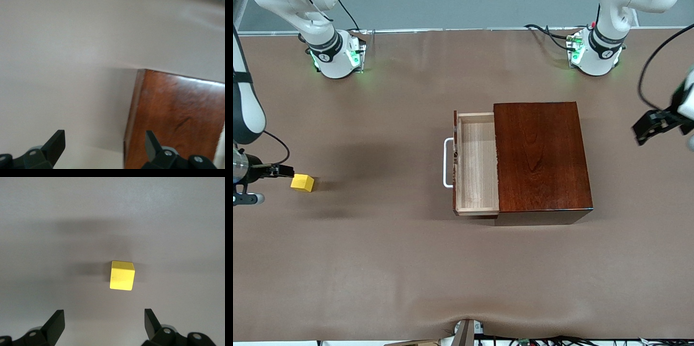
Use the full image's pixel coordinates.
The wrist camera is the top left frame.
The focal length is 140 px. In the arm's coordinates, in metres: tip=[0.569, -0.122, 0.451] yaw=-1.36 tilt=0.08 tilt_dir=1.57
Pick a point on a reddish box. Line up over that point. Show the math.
Reddish box: at (175, 119)
Where the gripper would land: (119, 92)
Error right in the picture: about 0.174 m
Error up in the picture: about -0.058 m
Picture right, in the arm's axes = (cos(yaw), sin(yaw)) = (cos(-1.36), sin(-1.36)) = (0.209, -0.978)
Picture up, in the arm's axes = (-sin(yaw), cos(yaw)) = (0.978, 0.209)
Move = error right * picture right + error up * picture up = 0.174 * (0.209, -0.978) + (-0.058) * (0.978, 0.209) = (-0.020, -0.182) m
Goal = tip + move = (0.569, -0.122) + (-0.020, -0.182) = (0.549, -0.304) m
Length of the move = sqrt((-0.020)^2 + (-0.182)^2) = 0.183 m
Lined up before moving (within 0.02 m)? 0.183 >= 0.02, so no
